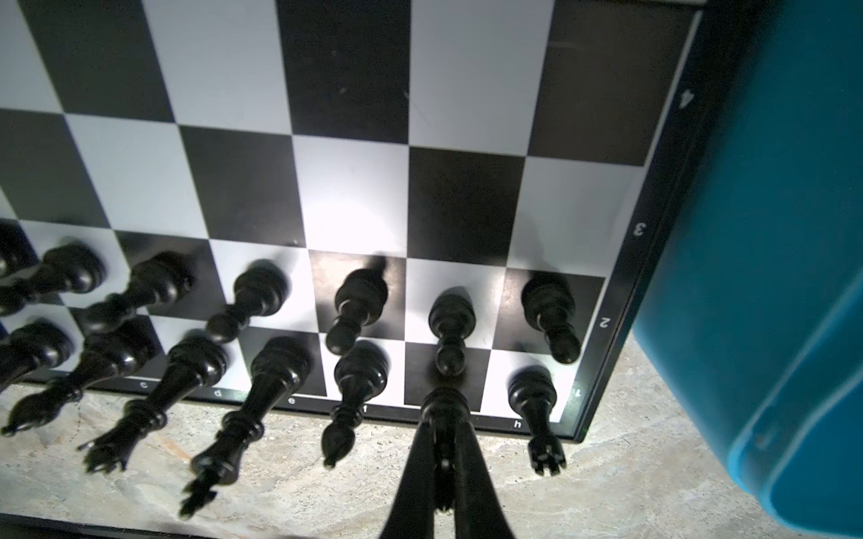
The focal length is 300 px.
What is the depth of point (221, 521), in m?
0.21
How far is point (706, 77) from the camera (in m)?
0.07
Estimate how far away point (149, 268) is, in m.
0.10
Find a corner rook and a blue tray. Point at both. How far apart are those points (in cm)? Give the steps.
Corner rook: pixel (535, 401), depth: about 10.7 cm
Blue tray: pixel (770, 280), depth: about 6.8 cm
Offset across the image: about 5.8 cm
Depth offset = 10.7 - 6.8 = 3.9 cm
Total distance = sqrt(offset across the image^2 + depth offset^2) = sqrt(5.8^2 + 3.9^2) = 7.0 cm
